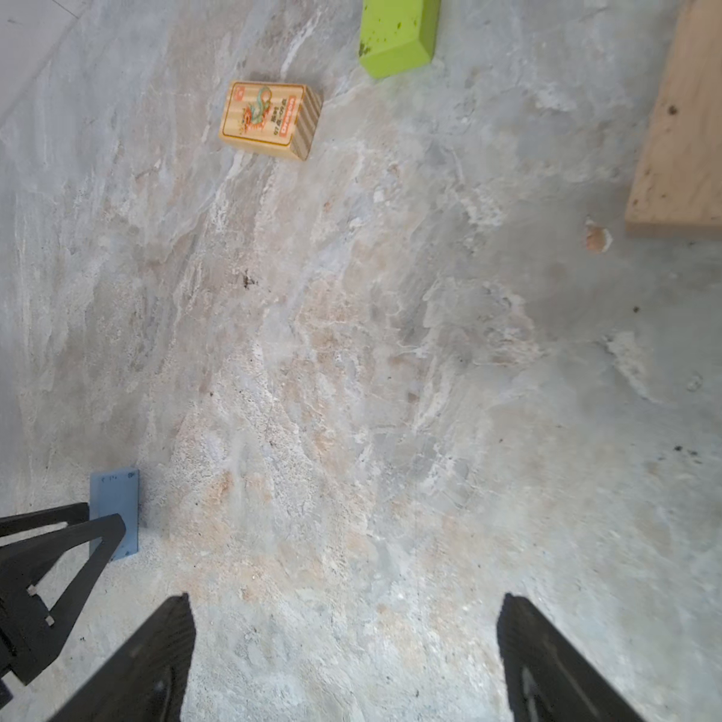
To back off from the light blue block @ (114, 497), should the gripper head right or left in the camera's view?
right

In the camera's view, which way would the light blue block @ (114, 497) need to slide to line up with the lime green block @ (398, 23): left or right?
right

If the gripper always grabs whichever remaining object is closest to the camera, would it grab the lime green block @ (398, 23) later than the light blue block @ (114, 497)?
no

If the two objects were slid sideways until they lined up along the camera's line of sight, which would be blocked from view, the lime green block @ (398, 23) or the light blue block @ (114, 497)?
the light blue block

